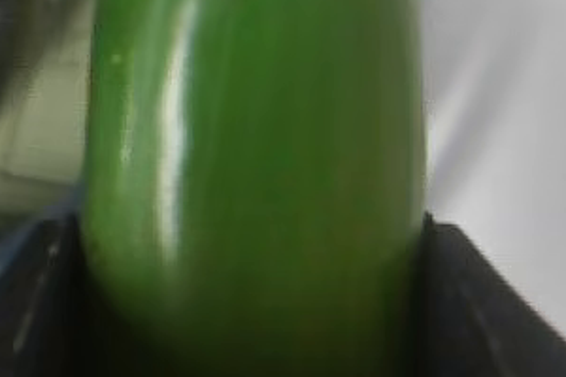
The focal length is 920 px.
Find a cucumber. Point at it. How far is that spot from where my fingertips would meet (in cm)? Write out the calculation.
Where the fingertips would meet: at (250, 274), depth ≈ 12.1 cm
Cucumber: at (257, 166), depth ≈ 9.8 cm
Ahead = object depth - fingertip depth = 9.8 - 12.1 = -2.3 cm
Right of the fingertips ≈ 0.1 cm
Down from the fingertips ≈ -1.6 cm
Total distance = √(ahead² + right² + down²) = √((-2.3)² + 0.1² + (-1.6)²) = 2.8 cm
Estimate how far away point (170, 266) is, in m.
0.098
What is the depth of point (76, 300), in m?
0.100
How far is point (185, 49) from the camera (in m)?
0.099
